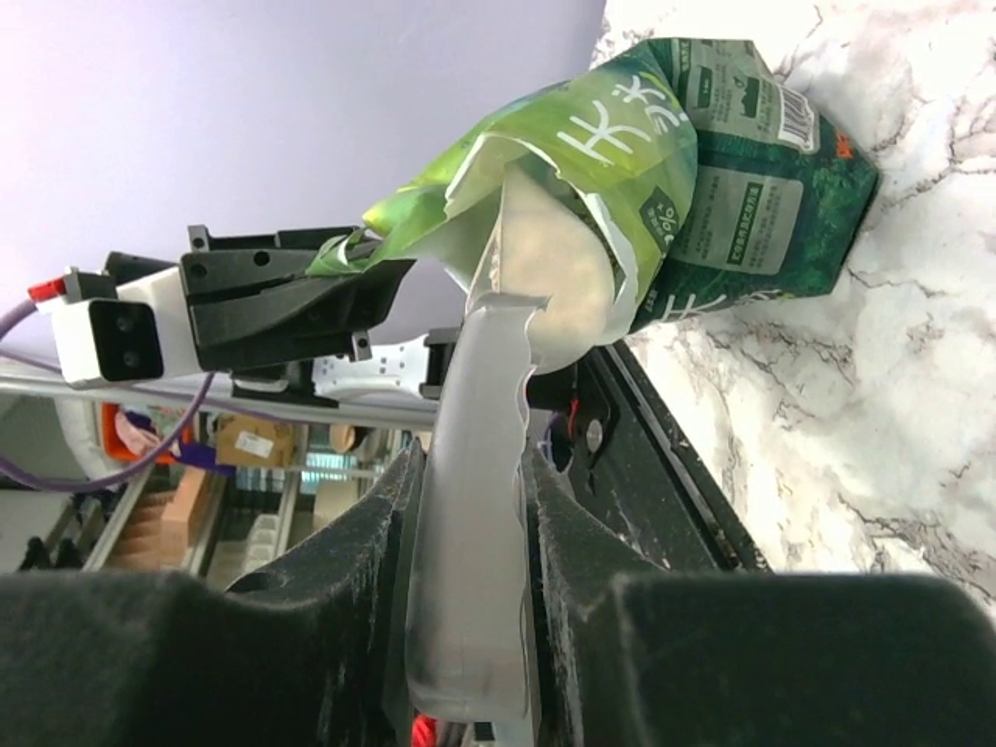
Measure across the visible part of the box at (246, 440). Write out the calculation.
Real span ≈ 29.1 cm
Edge pixels: (216, 439), (294, 443)
Span in the image = √((294 − 216)² + (443 − 439)²) = 78 px
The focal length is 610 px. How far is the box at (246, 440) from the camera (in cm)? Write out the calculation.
Distance = focal length × real span / span in the image = 610 × 29.1 / 78 = 227.6 cm
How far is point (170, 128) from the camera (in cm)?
69.9
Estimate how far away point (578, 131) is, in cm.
23.2
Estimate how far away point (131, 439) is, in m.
2.334
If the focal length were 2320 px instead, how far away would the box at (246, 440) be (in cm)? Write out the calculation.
Distance = focal length × real span / span in the image = 2320 × 29.1 / 78 = 865.5 cm
